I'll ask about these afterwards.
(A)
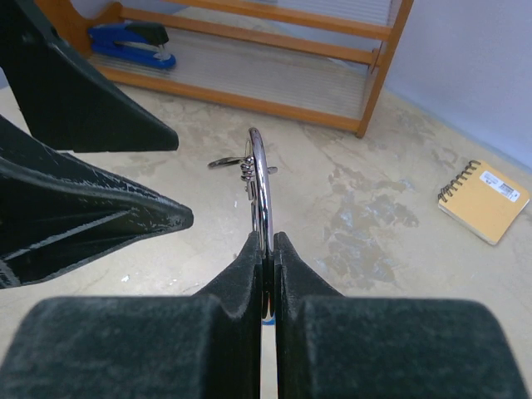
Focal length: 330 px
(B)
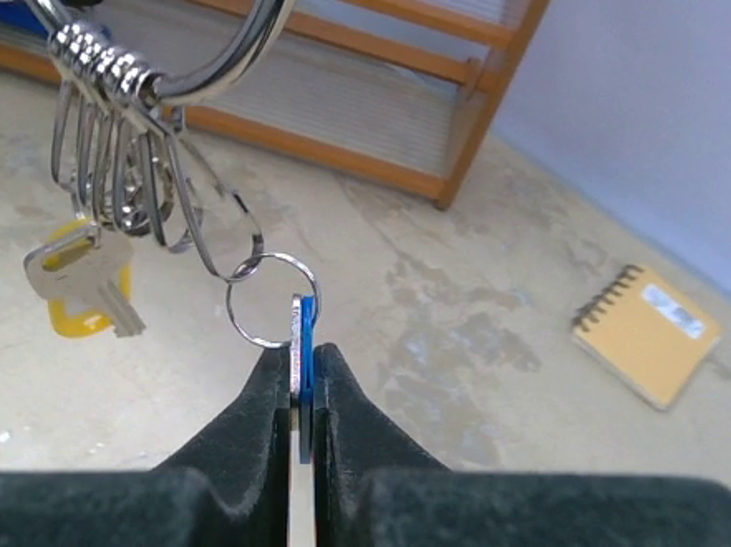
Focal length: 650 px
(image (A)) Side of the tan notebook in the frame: right.
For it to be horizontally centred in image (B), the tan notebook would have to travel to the left.
